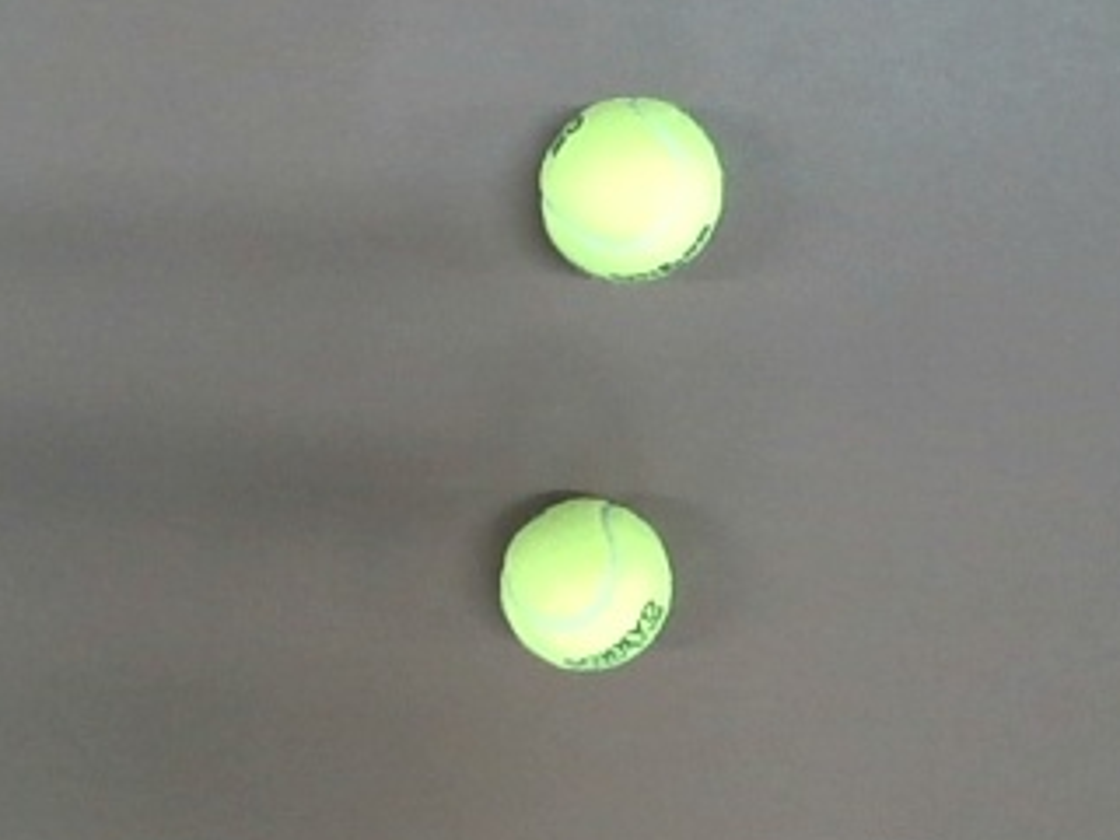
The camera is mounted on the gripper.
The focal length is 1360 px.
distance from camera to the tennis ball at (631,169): 47.8 centimetres
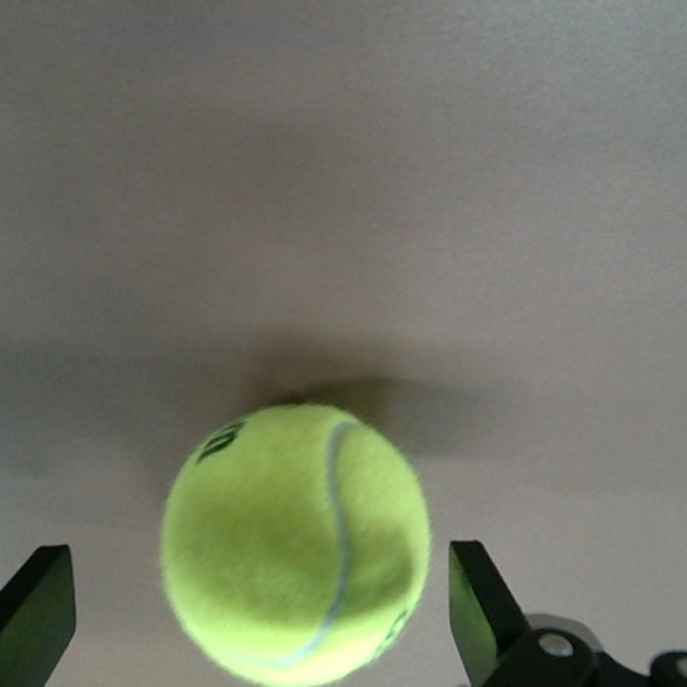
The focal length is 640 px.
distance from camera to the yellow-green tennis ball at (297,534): 13.3 centimetres
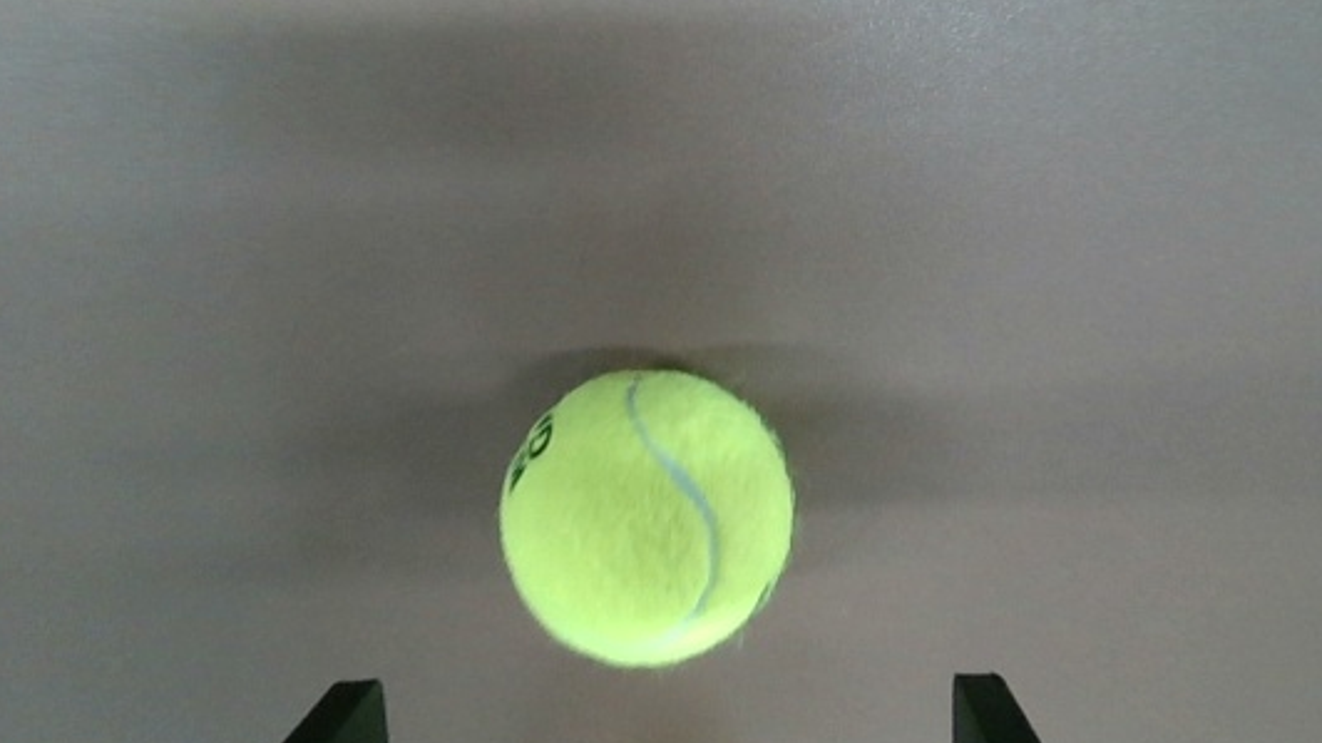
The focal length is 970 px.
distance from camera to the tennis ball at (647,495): 20.0 centimetres
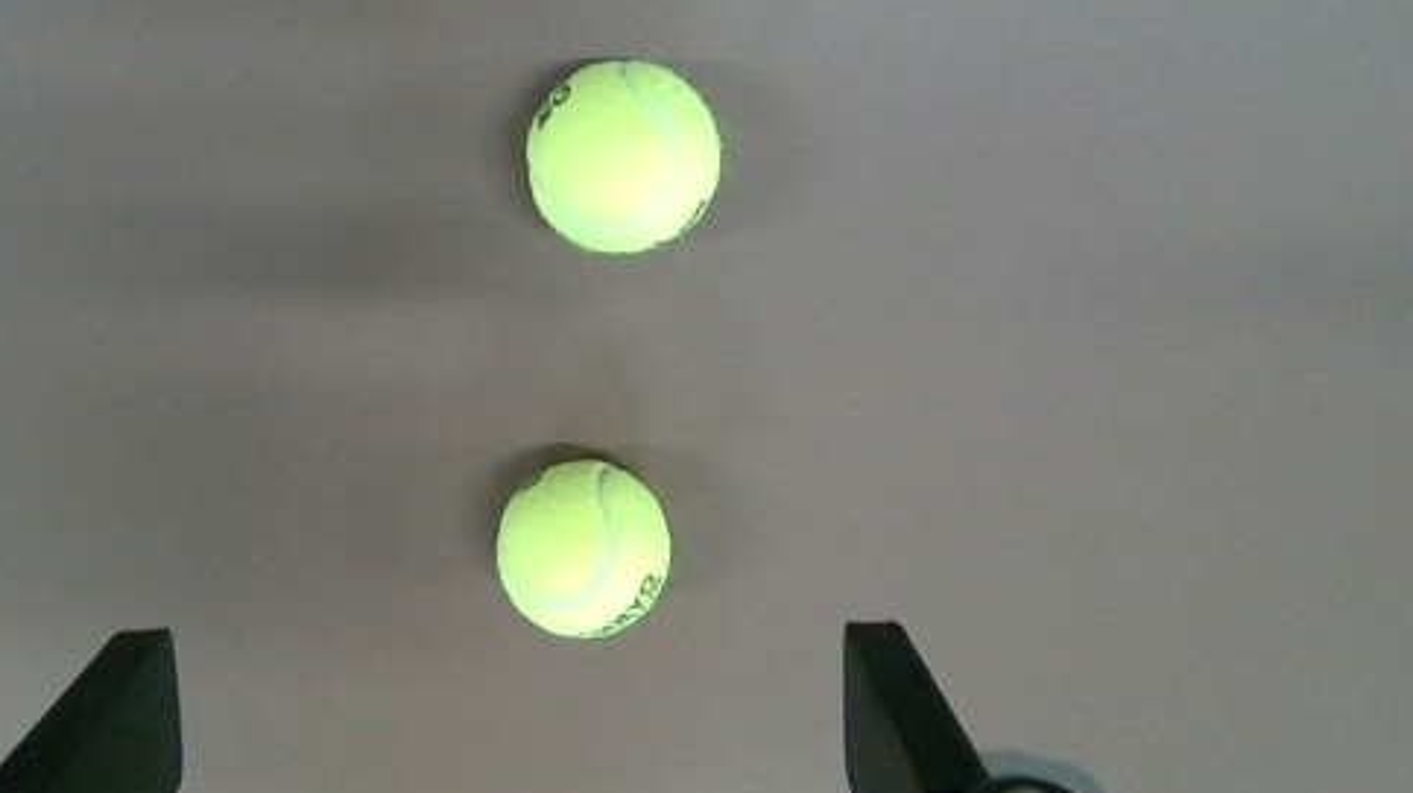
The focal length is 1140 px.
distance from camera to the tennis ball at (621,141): 37.0 centimetres
